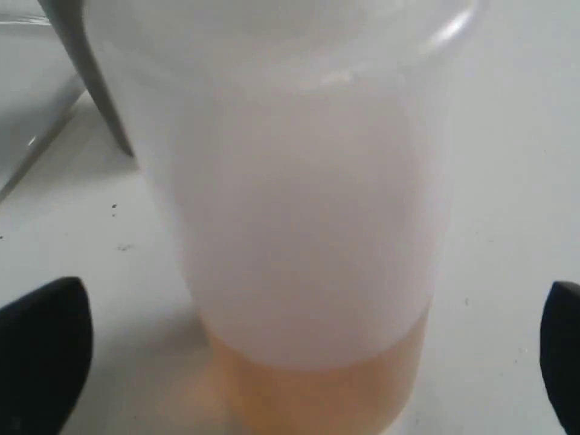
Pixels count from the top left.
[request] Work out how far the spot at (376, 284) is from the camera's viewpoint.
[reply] approx. 22.0cm
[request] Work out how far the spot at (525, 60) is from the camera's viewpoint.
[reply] approx. 32.3cm
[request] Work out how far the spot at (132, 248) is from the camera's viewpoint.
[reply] approx. 23.8cm
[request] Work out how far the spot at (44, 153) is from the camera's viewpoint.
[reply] approx. 28.1cm
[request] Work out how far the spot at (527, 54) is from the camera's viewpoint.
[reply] approx. 32.7cm
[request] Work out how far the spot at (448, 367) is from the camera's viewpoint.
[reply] approx. 19.5cm
